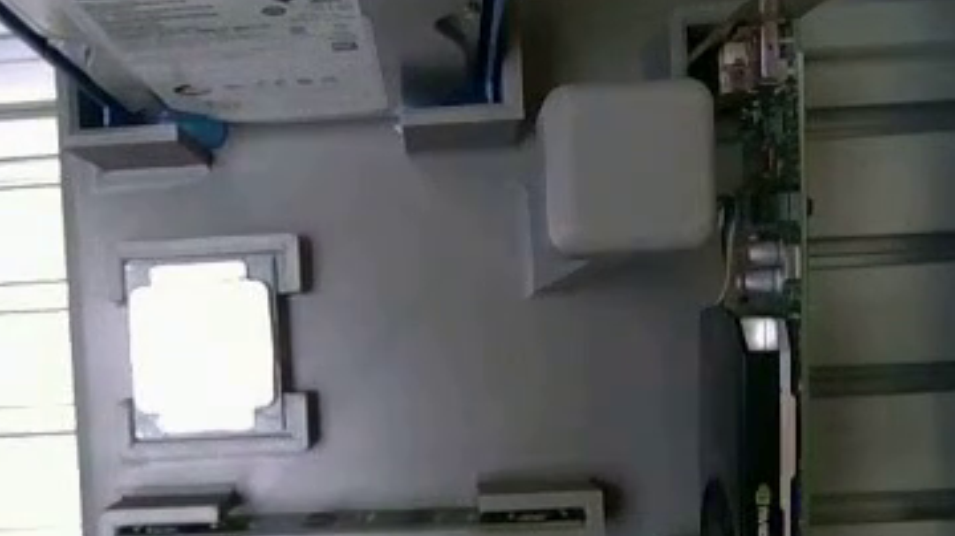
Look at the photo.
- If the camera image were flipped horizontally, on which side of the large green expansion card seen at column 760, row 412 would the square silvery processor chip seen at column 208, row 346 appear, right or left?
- Right
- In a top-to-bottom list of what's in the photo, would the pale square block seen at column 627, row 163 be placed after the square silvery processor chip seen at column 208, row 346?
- No
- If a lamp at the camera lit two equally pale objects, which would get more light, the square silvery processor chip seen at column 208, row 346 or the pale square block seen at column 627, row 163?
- The pale square block
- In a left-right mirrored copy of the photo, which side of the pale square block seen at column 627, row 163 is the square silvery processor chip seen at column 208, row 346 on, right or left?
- Right
